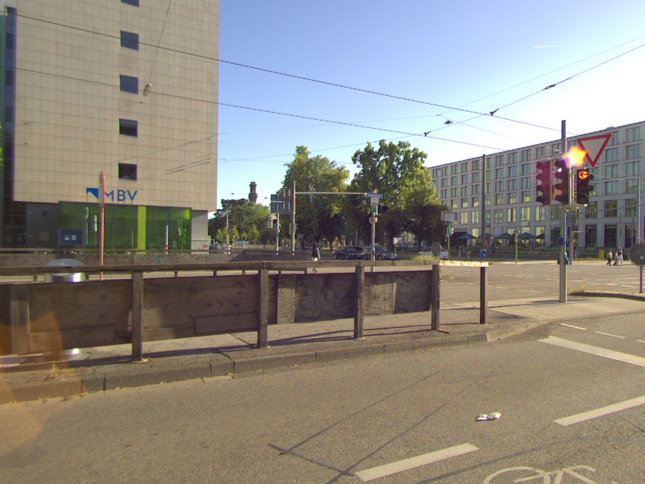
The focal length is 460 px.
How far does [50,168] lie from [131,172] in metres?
7.33

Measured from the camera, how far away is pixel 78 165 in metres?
35.6

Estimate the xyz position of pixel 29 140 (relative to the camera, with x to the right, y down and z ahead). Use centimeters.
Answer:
(-2080, -693, 3419)

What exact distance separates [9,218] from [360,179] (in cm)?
4150

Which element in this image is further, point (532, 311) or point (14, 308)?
point (532, 311)

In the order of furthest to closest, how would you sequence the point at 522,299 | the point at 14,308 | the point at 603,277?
the point at 603,277, the point at 522,299, the point at 14,308

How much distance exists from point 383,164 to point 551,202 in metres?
53.4

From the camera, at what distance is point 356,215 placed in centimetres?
7114

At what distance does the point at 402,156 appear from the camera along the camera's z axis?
68.0 m

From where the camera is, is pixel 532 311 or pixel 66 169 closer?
pixel 532 311

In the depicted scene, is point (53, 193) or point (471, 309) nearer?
point (471, 309)

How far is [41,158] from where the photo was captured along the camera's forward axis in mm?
34525

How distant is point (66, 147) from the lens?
35.2 m

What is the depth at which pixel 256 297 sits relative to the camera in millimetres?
5763

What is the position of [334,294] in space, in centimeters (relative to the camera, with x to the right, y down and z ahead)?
(18, 69, 629)

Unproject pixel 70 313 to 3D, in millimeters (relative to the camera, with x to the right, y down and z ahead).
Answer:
(-2614, 719, 4975)

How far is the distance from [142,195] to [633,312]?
35.5 meters

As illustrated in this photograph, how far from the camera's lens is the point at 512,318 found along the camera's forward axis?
8009mm

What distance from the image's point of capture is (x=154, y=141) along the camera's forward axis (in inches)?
1489

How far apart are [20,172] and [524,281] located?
3423 cm

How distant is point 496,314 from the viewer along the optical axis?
873 centimetres

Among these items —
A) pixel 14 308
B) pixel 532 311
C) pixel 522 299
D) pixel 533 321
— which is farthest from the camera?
pixel 522 299

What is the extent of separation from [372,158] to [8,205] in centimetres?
4323
